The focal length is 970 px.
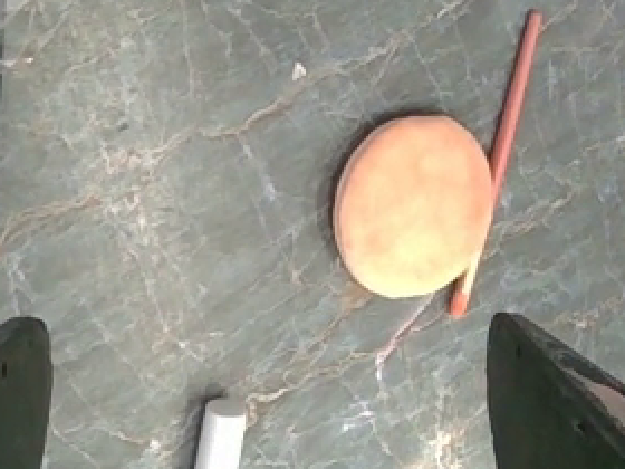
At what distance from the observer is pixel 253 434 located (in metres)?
0.313

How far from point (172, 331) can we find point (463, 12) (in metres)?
0.133

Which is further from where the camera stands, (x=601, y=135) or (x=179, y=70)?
(x=601, y=135)

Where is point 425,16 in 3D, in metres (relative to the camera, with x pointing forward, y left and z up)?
(0.295, -0.034, 0.067)

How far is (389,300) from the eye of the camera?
324mm

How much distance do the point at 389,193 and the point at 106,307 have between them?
91 millimetres

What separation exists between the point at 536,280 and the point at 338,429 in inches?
3.61

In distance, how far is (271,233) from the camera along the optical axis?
0.292m

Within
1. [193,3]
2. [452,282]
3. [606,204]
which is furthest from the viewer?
[606,204]

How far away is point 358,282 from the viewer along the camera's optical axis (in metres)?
0.314

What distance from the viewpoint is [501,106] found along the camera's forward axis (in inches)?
12.64

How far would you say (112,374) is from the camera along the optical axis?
28.0 cm

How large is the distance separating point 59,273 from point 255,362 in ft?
0.238

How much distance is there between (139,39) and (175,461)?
0.431 feet

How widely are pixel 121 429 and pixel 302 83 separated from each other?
116 millimetres

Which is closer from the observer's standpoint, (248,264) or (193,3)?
(193,3)

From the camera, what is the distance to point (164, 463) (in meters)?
0.299

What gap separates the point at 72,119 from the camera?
250mm

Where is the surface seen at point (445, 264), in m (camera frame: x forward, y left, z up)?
(0.315, -0.042, -0.010)

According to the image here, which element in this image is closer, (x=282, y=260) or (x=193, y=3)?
(x=193, y=3)

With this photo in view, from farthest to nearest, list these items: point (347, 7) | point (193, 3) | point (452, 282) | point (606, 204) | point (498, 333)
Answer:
point (606, 204), point (452, 282), point (347, 7), point (193, 3), point (498, 333)

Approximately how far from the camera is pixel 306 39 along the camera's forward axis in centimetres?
27.7

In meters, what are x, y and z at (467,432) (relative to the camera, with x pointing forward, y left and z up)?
(0.363, -0.057, -0.073)
